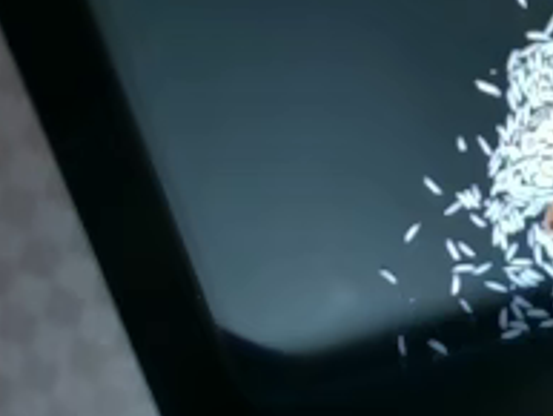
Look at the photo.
I need the actual distance from pixel (388, 1) to pixel (199, 130), not the on-screen one. Answer in inches.
Answer: Around 2.6 in
Tell me the distance from the viewpoint to pixel (388, 1). Answer in inches.
Answer: Around 10.2 in
Say the depth of pixel (313, 93). Answer in inches.
Answer: Around 10.6 in
How far into the scene is pixel (219, 308), counting from the camera (inches)?
Answer: Around 11.5 in
Could you estimate how far pixel (371, 110) is from the camera (inches)?
Answer: Around 10.5 in
I'd like the distance from the camera to pixel (468, 305). Answer in inches.
Answer: Around 10.9 in
Let me know the depth of pixel (250, 190). Answer in inches.
Answer: Around 11.0 in
